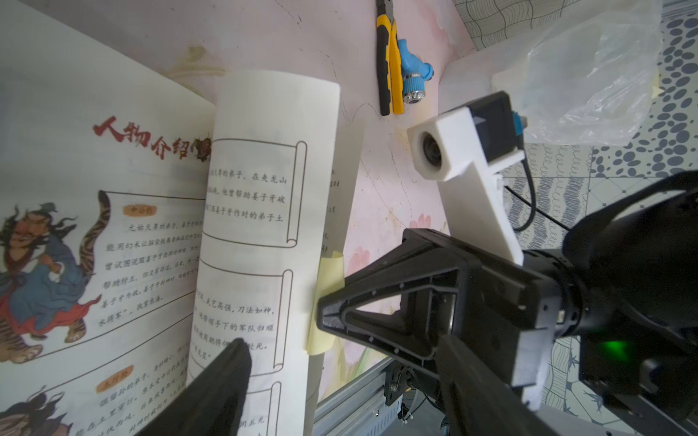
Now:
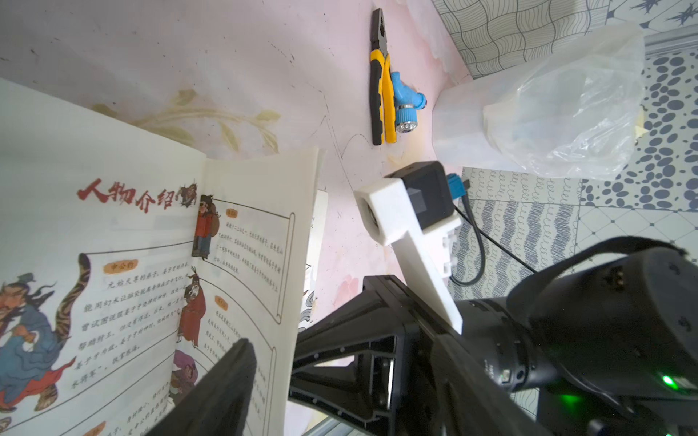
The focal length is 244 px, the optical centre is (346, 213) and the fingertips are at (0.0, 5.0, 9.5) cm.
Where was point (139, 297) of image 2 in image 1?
[159, 245]
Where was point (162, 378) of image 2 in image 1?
[185, 334]
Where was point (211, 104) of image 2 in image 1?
[220, 62]
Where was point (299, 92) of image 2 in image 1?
[307, 56]
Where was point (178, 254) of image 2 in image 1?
[196, 210]
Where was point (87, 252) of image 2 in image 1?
[106, 190]
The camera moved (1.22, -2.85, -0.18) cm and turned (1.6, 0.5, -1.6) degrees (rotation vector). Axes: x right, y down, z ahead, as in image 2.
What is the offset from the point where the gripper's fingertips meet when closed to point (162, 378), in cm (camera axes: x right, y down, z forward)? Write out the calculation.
Same point in image 1: (185, 334)
Lens distortion: small
Without the rotation = (185, 334) rotated by (-1.6, -0.5, 1.6) degrees = (176, 339)
Shift in y = 339 - 378 = -39 px
Pixels from centre = 339 - 213 = 126 px
Depth = (focal length * move down - pixels from centre * move ahead) / shift = (244 * (-2.85) - 126 * (-0.18)) / (-39) = (-695.4 - (-22.68)) / (-39) = -672.72 / (-39) = 17.2 cm
Right of the camera ≈ -13.0 cm
Down from the camera ≈ 10.9 cm
Offset = (right, down, depth) - fingertips = (-13.0, 10.9, 17.2) - (0.0, 5.0, 9.5) = (-13.0, 5.9, 7.7) cm
Would closing now pinch that exact spot? no
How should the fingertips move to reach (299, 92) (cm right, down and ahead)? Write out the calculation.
Same point in image 1: (307, 56)
Lens distortion: small, but non-square pixels can throw off triangulation
Estimated depth ≈ 27.5 cm
Right of the camera ≈ -5.3 cm
Down from the camera ≈ -12.8 cm
Offset = (right, down, depth) - fingertips = (-5.3, -12.8, 27.5) - (0.0, 5.0, 9.5) = (-5.3, -17.8, 18.0) cm
Would closing now pinch that exact spot? no
